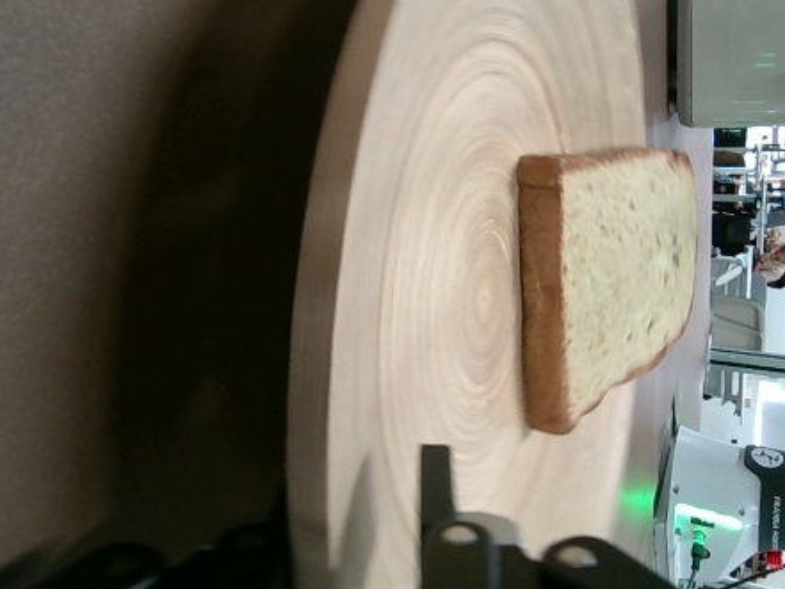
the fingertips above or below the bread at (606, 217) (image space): below
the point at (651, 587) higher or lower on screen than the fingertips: lower
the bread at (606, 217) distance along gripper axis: 13.9 cm
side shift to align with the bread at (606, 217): right 9.0 cm
